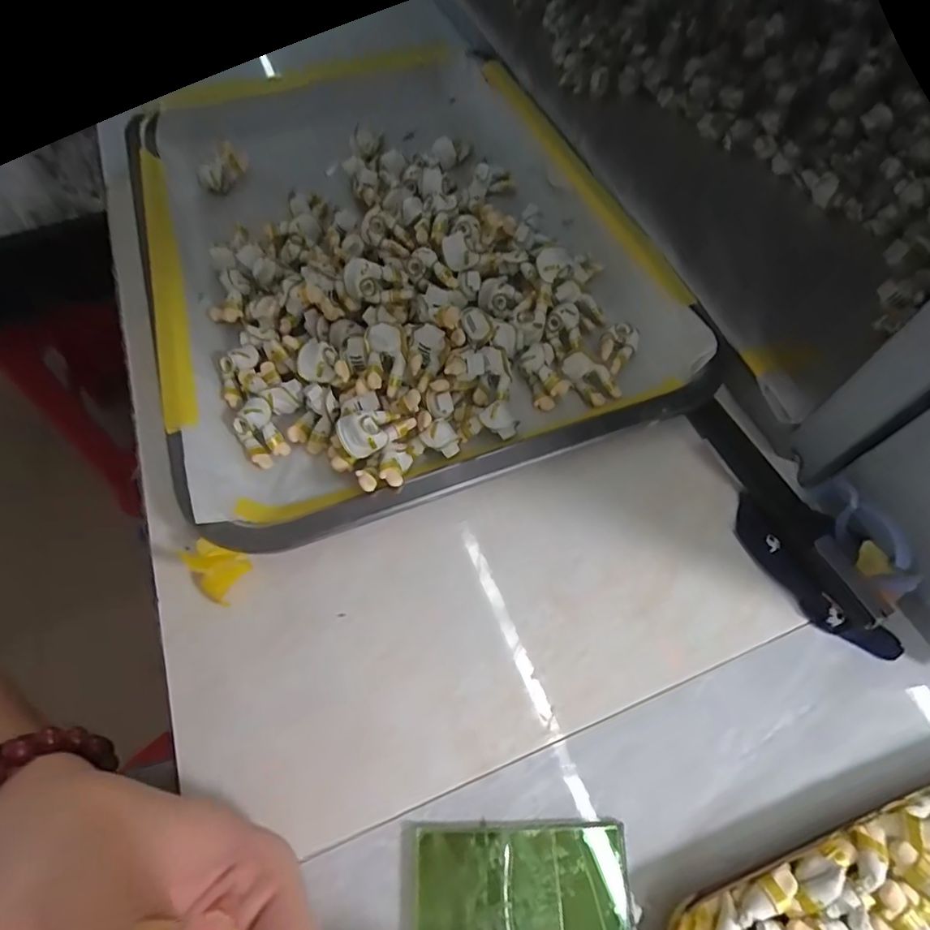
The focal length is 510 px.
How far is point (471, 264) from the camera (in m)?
0.281
